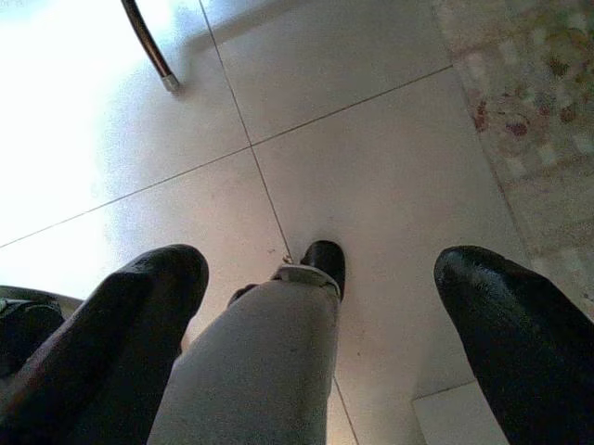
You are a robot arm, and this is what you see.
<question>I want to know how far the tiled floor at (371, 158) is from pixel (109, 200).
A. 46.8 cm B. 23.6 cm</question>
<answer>A. 46.8 cm</answer>
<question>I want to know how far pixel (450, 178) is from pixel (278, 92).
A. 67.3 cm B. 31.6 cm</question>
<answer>B. 31.6 cm</answer>
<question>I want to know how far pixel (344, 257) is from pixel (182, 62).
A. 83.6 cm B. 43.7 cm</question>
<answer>B. 43.7 cm</answer>
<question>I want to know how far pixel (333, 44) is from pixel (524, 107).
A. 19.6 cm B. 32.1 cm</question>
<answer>B. 32.1 cm</answer>
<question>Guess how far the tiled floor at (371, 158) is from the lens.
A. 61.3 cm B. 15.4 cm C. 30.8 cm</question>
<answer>A. 61.3 cm</answer>
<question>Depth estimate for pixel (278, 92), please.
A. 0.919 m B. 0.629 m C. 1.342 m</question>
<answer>B. 0.629 m</answer>
